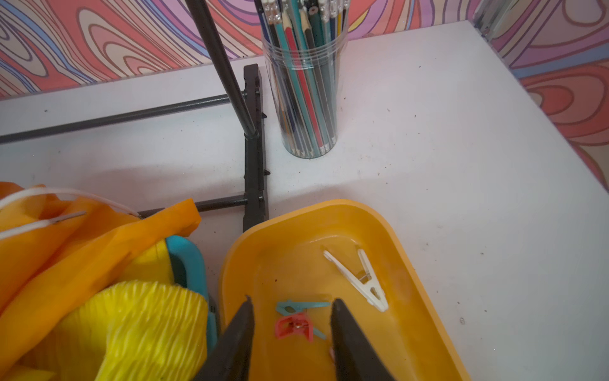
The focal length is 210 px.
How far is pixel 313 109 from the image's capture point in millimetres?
241

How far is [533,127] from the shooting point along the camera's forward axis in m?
0.30

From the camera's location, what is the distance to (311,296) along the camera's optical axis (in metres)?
0.23

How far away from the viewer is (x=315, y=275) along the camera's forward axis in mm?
244

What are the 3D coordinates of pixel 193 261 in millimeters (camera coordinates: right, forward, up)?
(-77, 161, -50)

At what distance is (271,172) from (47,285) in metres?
0.23

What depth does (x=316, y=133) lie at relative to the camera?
0.27m

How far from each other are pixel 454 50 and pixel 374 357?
19.84 inches

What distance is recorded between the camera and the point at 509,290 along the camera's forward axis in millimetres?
221

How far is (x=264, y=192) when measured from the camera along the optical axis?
279mm

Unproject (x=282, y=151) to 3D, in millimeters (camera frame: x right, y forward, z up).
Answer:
(-19, 327, 55)

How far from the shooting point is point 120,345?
0.10 metres

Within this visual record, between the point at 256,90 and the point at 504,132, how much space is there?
37.8 centimetres

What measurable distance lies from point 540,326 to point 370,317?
0.16 m

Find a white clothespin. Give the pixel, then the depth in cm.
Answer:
(370, 293), 22.2 cm

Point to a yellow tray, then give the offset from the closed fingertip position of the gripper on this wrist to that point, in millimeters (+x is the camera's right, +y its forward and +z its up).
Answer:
(330,205), offset (36, 119, 36)

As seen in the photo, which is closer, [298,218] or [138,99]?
[298,218]

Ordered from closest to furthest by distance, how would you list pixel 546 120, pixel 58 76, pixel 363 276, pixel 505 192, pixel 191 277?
pixel 191 277 < pixel 363 276 < pixel 505 192 < pixel 546 120 < pixel 58 76

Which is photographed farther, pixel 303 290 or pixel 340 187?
pixel 340 187
